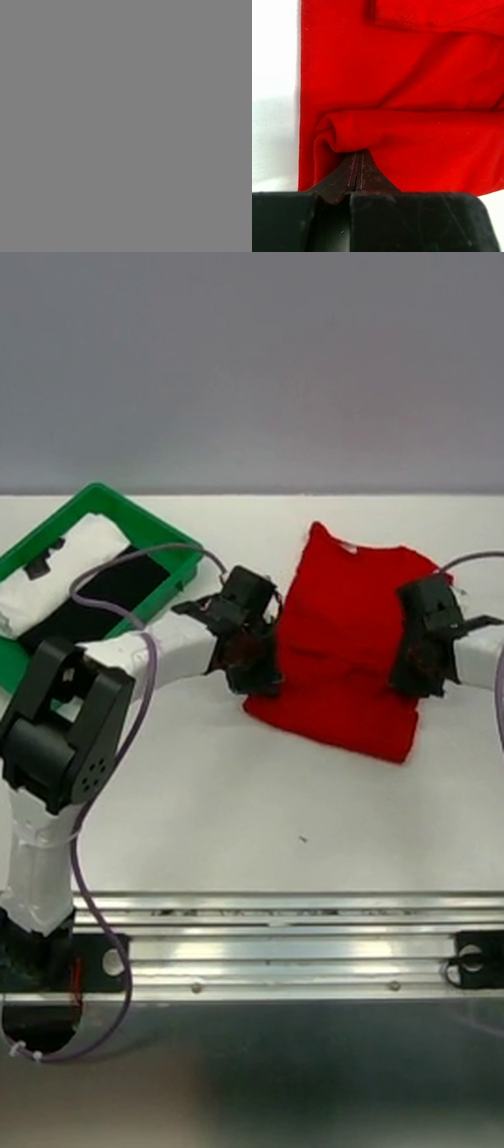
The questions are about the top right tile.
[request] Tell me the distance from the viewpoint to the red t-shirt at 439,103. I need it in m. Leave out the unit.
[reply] 0.16
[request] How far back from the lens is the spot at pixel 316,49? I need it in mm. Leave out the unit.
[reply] 114
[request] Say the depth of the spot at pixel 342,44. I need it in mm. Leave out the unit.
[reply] 119
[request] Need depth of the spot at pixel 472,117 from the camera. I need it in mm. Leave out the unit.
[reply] 167
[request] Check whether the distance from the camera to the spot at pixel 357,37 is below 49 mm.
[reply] No
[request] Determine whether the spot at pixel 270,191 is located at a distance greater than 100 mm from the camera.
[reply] Yes
